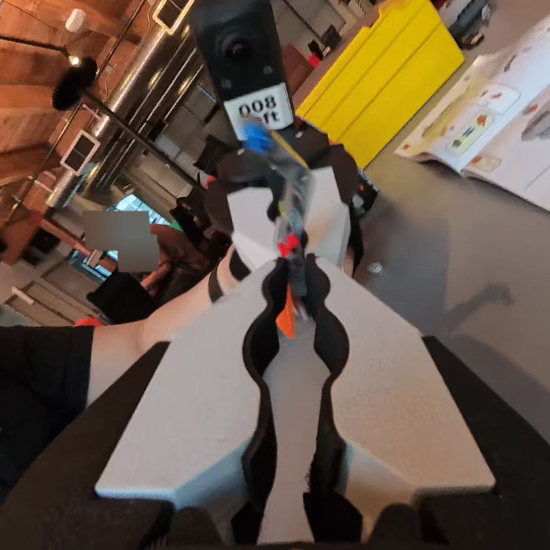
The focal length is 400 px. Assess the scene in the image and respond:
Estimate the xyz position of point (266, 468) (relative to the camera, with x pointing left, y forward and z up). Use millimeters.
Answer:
(1, 78, -38)

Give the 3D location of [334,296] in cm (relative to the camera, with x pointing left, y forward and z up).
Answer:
(-1.7, 10.9, -0.6)

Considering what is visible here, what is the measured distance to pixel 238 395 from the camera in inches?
3.15

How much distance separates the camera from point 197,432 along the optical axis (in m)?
0.073

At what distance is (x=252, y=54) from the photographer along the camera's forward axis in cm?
23.4

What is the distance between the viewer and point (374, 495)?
2.59 inches

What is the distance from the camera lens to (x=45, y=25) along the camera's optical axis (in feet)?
16.857

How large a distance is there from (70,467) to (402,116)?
510mm

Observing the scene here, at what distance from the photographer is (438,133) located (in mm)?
325

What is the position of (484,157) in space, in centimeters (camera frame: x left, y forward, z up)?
(-13.6, 25.4, 7.5)

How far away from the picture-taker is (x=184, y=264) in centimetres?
359.6

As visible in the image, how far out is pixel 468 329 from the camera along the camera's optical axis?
185 mm

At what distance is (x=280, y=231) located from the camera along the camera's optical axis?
0.148 m
